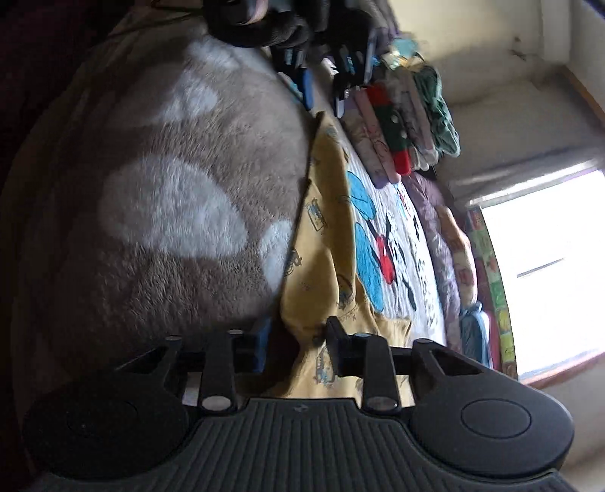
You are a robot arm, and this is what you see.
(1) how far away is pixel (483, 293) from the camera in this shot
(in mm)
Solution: Roughly 1530 mm
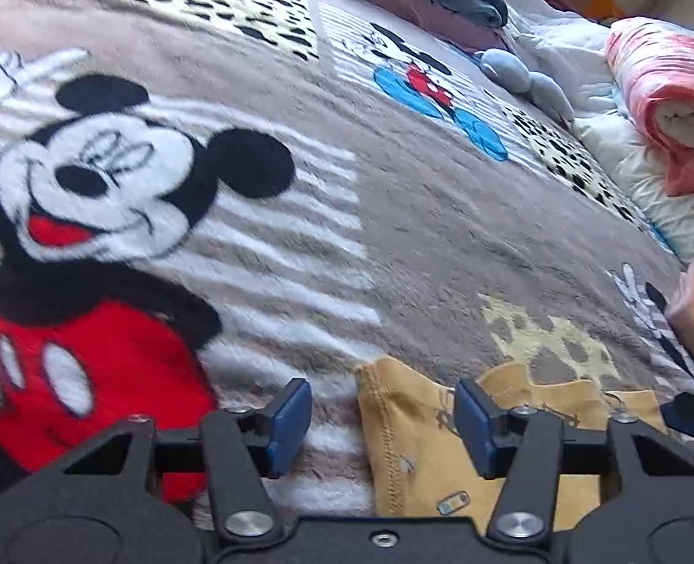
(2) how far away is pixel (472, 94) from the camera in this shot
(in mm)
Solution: Roughly 664 mm
